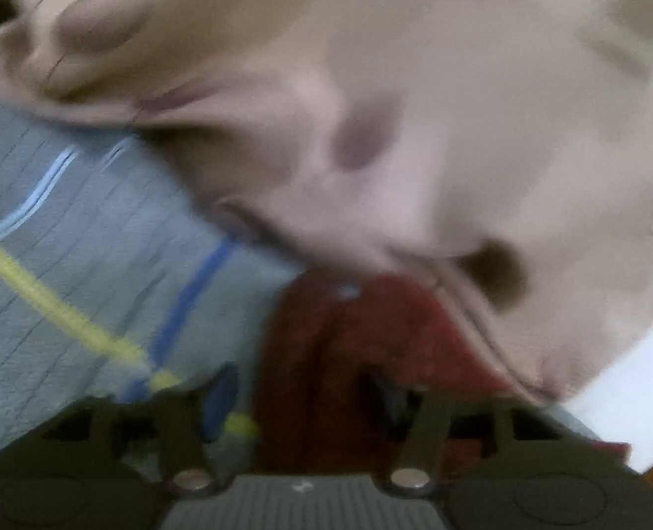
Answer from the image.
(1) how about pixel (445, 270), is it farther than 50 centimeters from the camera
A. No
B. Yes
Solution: A
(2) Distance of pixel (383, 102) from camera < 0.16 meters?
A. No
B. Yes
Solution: A
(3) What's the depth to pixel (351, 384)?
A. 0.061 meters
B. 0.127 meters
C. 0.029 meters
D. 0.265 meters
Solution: B
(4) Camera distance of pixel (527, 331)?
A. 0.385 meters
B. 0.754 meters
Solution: A
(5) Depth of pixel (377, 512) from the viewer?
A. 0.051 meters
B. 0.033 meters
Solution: A
